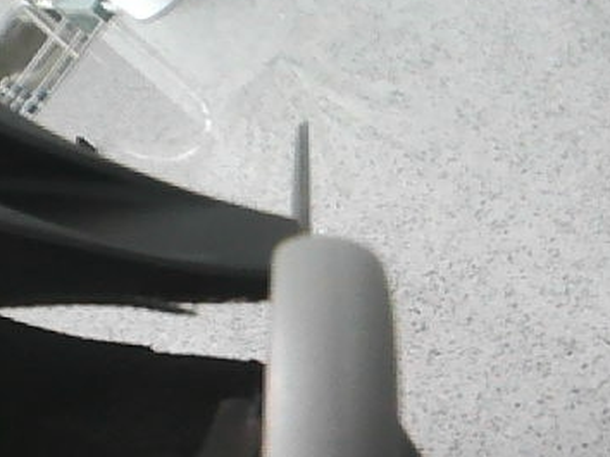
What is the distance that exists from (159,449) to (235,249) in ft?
0.116

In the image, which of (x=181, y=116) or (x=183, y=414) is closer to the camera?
(x=183, y=414)

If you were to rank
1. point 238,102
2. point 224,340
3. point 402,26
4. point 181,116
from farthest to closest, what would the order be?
point 181,116, point 238,102, point 402,26, point 224,340

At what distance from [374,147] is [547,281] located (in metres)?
0.196

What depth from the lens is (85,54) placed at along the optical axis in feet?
3.864

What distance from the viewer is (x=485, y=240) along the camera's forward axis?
46.3 centimetres

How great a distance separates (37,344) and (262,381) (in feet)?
0.142

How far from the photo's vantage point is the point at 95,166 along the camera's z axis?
0.142 meters

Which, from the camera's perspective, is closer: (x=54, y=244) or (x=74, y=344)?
(x=54, y=244)

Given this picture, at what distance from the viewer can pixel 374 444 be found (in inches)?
2.69

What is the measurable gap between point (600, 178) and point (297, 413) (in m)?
0.399

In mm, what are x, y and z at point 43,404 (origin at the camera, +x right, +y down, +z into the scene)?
(-44, 30, 142)

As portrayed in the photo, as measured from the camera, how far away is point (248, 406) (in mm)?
111

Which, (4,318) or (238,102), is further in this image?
(238,102)

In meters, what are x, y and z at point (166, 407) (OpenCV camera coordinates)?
(-0.023, 0.030, 0.142)

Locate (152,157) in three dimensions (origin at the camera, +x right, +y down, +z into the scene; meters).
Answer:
(-0.148, -0.068, 0.818)

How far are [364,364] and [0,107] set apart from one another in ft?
0.323

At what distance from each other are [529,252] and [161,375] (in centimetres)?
32.0

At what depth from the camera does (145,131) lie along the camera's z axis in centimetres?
86.9

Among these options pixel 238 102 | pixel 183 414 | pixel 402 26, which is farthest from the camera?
pixel 238 102

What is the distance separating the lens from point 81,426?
138mm

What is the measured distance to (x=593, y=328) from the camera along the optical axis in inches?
15.25

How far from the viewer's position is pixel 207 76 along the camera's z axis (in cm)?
84.3
